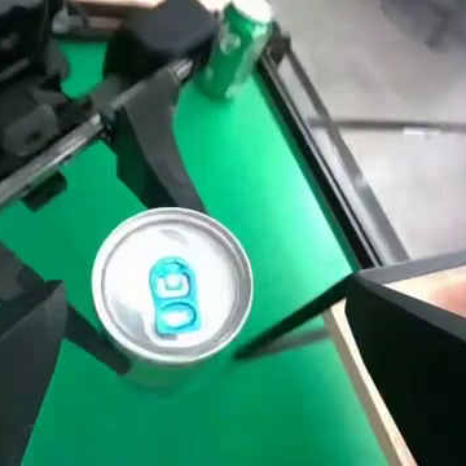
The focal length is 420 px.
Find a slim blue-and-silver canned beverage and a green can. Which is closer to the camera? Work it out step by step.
Slim blue-and-silver canned beverage: pixel (171, 269), depth ≈ 13.7 cm
Green can: pixel (240, 45), depth ≈ 50.4 cm
Depths: 13.7 < 50.4
Closer to the camera: slim blue-and-silver canned beverage
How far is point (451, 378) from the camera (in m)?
0.074
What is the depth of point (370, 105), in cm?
221.3
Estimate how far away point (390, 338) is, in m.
0.090
